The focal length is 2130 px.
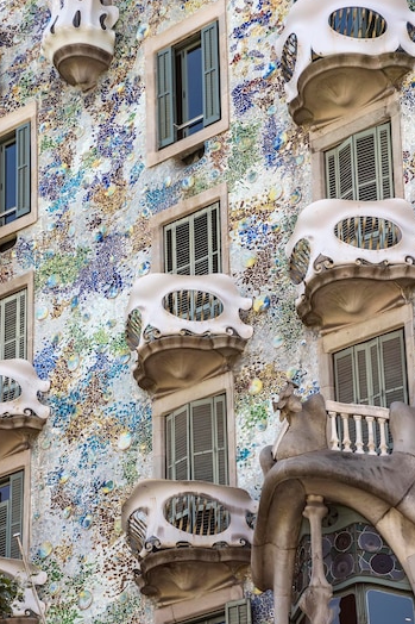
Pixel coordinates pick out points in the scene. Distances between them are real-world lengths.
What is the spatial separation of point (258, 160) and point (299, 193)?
0.98 m

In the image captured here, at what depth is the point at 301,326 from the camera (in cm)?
2560

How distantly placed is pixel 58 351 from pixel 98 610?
3957 millimetres

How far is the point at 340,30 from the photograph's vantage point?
25887 mm

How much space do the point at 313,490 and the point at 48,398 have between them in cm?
651

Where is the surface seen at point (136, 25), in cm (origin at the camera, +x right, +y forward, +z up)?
(-100, 2990, 400)

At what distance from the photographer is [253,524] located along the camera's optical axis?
24.8m

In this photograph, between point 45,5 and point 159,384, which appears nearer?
point 159,384

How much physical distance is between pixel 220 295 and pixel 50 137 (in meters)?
5.35

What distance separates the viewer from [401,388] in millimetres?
24392

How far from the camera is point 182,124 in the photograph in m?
28.6

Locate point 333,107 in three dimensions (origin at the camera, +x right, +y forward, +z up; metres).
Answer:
(1.55, 26.29, 2.51)

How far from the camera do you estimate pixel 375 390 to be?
24.6 meters

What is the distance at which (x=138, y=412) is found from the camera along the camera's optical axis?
27136mm

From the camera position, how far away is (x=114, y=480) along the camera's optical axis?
2704cm

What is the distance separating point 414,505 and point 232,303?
4747 mm

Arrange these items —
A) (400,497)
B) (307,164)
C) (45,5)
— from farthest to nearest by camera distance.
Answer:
1. (45,5)
2. (307,164)
3. (400,497)

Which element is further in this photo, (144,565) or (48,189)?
(48,189)

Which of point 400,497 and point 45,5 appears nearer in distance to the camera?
point 400,497

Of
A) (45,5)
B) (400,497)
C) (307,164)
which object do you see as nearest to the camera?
(400,497)

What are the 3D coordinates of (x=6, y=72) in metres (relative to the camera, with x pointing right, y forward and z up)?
(-2.99, 31.76, 3.56)

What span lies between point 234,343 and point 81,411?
114 inches

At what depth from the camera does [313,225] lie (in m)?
25.1
